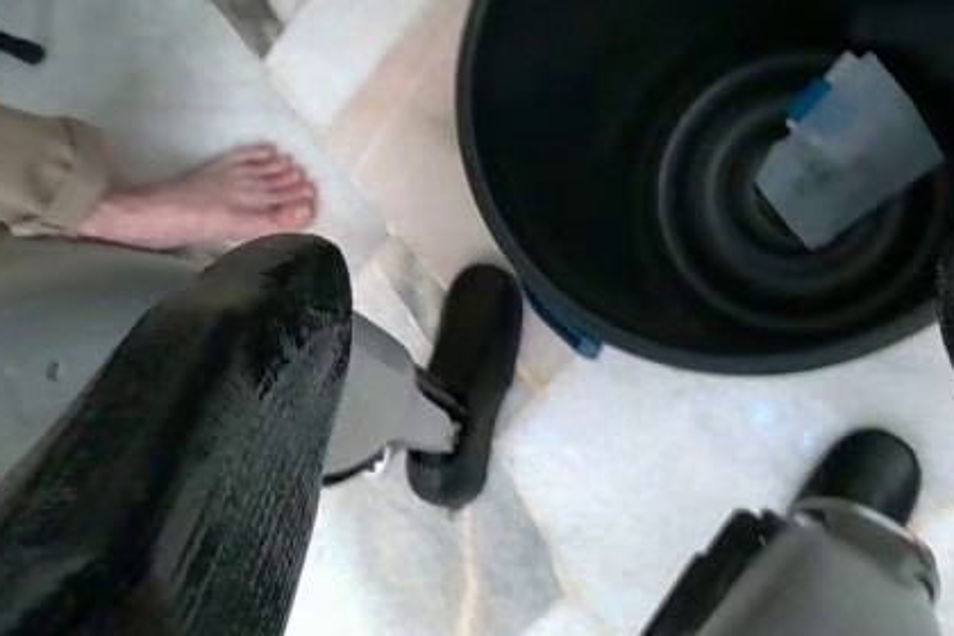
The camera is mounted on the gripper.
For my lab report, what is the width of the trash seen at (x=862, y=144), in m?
0.116

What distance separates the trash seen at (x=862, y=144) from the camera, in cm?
63.9

